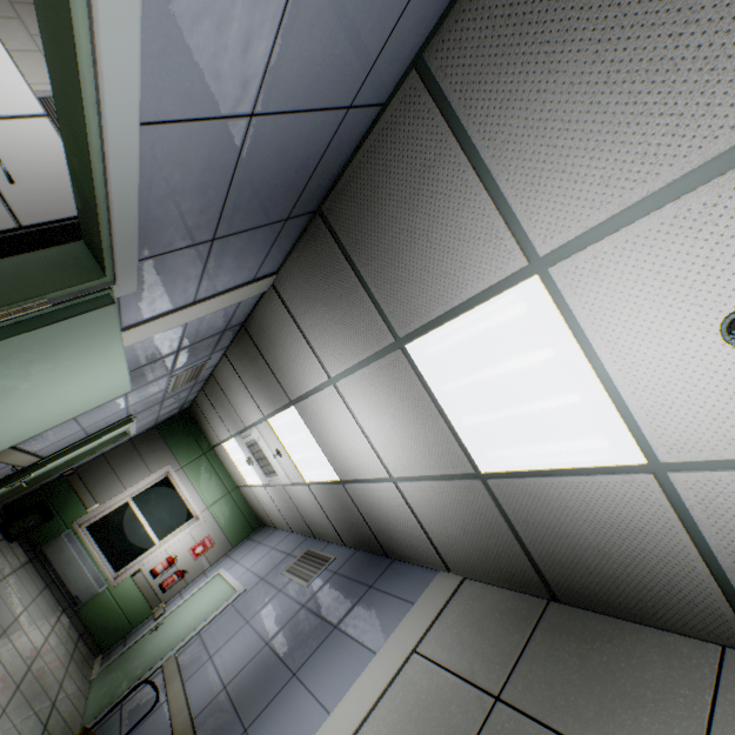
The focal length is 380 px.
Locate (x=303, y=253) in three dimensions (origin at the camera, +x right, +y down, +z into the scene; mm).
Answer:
(-452, -810, 2666)

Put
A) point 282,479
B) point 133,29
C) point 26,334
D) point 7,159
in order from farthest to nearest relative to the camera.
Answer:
point 282,479 > point 7,159 > point 26,334 > point 133,29

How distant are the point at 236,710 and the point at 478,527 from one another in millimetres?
2703

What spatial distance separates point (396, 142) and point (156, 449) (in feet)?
25.5

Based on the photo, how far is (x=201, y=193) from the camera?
1584 millimetres

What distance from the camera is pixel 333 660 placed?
10.4 feet

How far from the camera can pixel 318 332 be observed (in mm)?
3014

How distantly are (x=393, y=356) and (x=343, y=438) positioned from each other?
1340 millimetres

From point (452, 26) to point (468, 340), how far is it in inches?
51.1

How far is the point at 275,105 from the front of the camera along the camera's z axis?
1.36 m

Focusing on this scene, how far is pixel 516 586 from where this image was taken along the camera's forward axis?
2.71 metres

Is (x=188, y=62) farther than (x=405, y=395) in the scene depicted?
No

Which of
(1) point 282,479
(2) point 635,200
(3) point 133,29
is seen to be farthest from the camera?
(1) point 282,479

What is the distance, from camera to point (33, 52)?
2503 millimetres

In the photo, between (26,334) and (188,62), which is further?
(26,334)

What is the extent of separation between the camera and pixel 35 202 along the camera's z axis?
1902 millimetres

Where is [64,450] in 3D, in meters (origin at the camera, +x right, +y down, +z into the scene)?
(-3.11, 0.86, 3.85)

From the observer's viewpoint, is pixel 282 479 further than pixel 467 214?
Yes

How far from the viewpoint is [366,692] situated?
2.66 m

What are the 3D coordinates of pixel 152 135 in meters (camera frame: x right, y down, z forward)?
(-0.68, -0.73, 1.18)

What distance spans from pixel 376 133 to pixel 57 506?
26.6 ft

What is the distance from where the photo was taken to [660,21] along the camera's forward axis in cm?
104

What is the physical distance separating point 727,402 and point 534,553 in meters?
1.53
